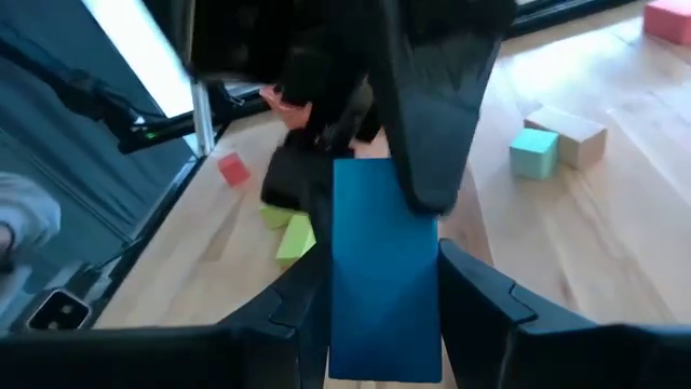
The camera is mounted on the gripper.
[INFO] which nearer the surface at (393, 97) or the surface at (608, 137): The surface at (393, 97)
[INFO] the surface at (365, 202) behind the surface at (208, 369) (depth): 6.2 centimeters
[INFO] the surface at (340, 204) distance from lens: 10.0 centimeters
[INFO] viewer distance to the surface at (78, 292): 36.3 centimeters
[INFO] est. distance the surface at (78, 292) to the surface at (608, 137): 54.1 centimeters
[INFO] camera-to-surface at (361, 90) distance: 15.2 centimeters
